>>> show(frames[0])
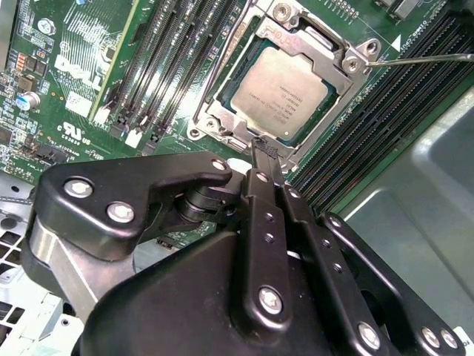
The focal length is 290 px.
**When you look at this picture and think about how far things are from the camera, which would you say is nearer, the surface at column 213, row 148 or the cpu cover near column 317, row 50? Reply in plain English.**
Pretty sure it's the cpu cover near column 317, row 50.

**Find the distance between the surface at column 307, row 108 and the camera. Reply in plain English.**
It's about 6.5 inches away.

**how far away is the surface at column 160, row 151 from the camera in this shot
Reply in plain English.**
Approximately 7.4 inches.

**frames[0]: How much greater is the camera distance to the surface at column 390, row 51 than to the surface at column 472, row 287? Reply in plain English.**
Close to 1.3 inches.

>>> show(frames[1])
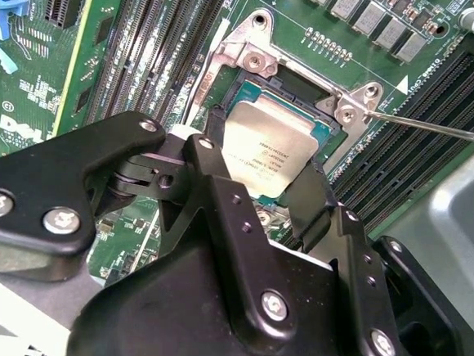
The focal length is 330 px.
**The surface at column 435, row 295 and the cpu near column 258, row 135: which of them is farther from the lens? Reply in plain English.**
The cpu near column 258, row 135 is the farther one.

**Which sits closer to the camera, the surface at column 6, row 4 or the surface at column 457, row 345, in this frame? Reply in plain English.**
The closer one is the surface at column 457, row 345.

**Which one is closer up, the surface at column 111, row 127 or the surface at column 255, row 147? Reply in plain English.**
The surface at column 111, row 127 is in front.

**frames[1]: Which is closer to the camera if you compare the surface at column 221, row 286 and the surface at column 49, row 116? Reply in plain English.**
The surface at column 221, row 286 is nearer.

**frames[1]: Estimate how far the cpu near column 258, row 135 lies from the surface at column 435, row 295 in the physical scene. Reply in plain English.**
Looks like 3.4 inches.

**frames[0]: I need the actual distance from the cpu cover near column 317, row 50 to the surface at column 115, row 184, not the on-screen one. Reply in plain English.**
Estimated: 4.8 inches.

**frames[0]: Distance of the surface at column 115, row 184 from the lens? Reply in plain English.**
That's 3.1 inches.

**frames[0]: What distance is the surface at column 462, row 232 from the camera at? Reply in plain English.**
It's roughly 5.3 inches from the lens.

